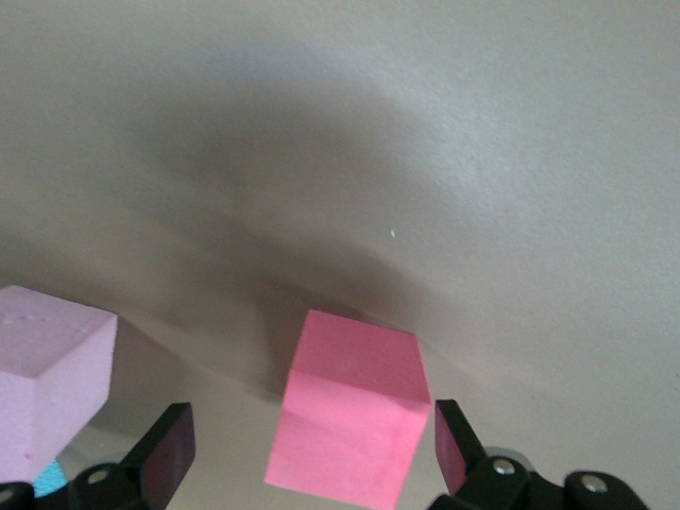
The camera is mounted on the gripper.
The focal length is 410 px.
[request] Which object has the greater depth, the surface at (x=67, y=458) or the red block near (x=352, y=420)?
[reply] the surface at (x=67, y=458)
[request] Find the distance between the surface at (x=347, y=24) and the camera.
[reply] 17.6cm
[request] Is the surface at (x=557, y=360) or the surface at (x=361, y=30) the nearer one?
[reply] the surface at (x=361, y=30)
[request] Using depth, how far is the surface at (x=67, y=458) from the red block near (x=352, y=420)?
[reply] 20.6cm
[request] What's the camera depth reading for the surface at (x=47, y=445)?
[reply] 19.4cm
